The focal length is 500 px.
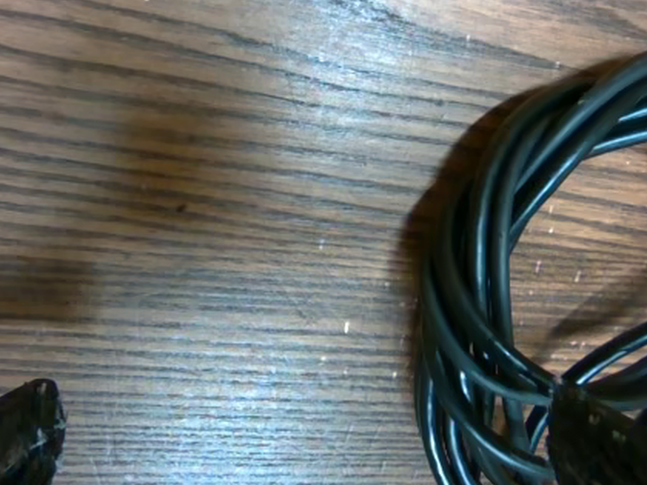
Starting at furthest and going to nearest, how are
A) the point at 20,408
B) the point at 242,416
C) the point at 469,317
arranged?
the point at 242,416, the point at 469,317, the point at 20,408

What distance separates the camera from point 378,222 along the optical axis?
12.2cm

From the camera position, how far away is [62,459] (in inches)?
4.80

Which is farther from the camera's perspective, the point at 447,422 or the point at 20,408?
the point at 447,422

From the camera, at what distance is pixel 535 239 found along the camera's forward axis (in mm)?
131

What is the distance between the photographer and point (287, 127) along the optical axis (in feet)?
0.369

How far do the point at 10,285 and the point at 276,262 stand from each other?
0.195ft

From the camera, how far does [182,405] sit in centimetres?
12.4

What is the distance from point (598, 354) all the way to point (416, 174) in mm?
65

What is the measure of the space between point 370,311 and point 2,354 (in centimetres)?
8.7

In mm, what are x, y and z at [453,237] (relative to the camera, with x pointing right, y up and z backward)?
(29, 1, -114)

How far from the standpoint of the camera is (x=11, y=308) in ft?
0.363

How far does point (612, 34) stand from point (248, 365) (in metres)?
0.121

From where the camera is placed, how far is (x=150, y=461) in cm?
12.6

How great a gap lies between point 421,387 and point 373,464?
3.0 cm

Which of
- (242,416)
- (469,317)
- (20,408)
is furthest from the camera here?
(242,416)

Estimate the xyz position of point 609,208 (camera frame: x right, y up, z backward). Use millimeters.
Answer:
(76, 9, -133)

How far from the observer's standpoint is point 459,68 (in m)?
0.116

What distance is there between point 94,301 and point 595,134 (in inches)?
4.57

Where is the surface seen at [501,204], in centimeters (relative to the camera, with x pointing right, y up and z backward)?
(3.7, 0.8, -10.6)

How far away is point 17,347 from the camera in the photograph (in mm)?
113

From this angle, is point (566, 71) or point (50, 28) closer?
point (50, 28)
